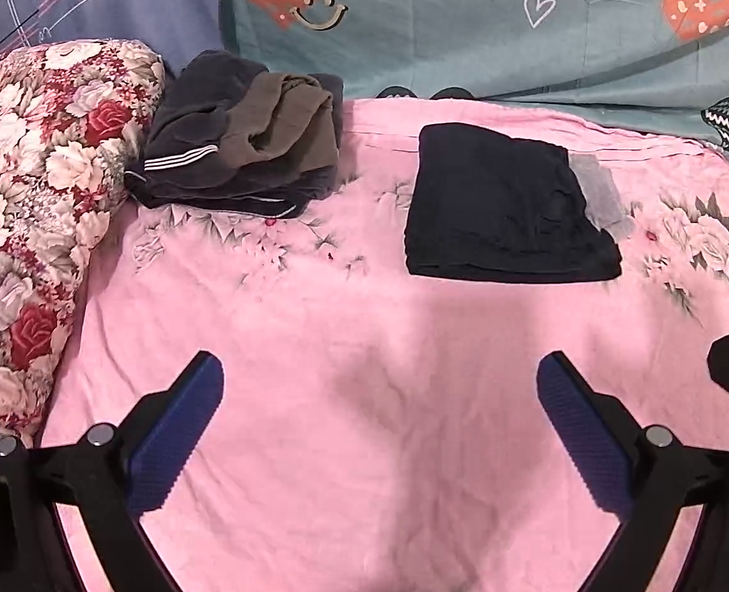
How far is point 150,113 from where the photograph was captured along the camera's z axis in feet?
1.435

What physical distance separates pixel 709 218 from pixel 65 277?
821 mm

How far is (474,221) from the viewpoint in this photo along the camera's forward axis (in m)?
0.348

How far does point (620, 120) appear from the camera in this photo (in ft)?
1.467

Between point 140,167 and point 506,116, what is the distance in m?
0.486

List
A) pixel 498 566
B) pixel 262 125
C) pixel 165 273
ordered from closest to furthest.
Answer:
pixel 498 566 → pixel 262 125 → pixel 165 273

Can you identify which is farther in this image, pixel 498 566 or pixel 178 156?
pixel 178 156

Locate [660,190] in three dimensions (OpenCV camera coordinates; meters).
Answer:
(0.406, -0.130, 0.407)

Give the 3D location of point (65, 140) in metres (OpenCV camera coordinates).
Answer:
(-0.367, -0.171, 0.341)

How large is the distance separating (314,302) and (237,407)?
4.92 inches

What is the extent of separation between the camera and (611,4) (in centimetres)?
32.2

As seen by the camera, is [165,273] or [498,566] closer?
[498,566]

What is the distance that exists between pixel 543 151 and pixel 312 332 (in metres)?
0.309

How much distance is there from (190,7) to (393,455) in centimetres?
60.3

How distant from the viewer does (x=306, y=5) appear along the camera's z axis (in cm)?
41.2

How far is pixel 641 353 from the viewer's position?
313 mm

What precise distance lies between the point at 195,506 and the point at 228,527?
34 millimetres

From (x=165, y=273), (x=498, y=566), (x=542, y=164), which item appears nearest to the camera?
(x=498, y=566)

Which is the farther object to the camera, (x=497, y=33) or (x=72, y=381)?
(x=497, y=33)

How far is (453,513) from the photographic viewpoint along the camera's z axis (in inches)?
10.46

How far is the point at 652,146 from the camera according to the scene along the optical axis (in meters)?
0.434

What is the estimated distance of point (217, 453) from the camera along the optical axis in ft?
0.992

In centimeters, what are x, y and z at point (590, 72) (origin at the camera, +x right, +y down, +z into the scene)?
(30.8, -29.4, 40.0)
